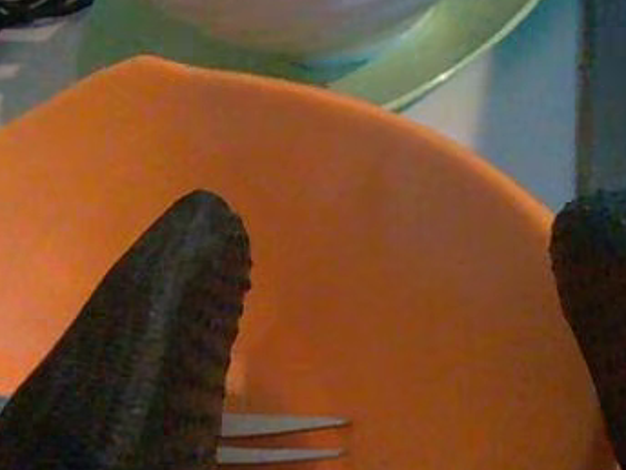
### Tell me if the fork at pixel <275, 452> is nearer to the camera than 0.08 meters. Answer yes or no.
no

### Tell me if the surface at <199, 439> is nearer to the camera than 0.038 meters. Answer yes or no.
no

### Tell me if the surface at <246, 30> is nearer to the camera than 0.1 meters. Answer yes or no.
no

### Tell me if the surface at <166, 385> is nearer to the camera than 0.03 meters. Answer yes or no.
no

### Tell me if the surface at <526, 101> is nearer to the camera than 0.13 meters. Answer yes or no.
no

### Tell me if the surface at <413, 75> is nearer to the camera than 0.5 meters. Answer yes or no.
yes

